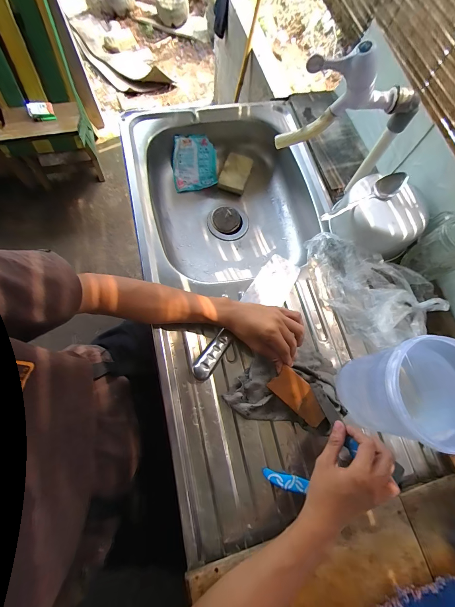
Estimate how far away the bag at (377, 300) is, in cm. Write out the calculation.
Edges: (318, 233), (417, 336)
Physical span ≈ 27.0 cm
Span in the image = √((417 − 318)² + (336 − 233)²) = 143 px
Focal length ≈ 270 px
Distance = focal length × physical span ÷ span in the image = 270 × 27.0 ÷ 143 = 51.0 cm
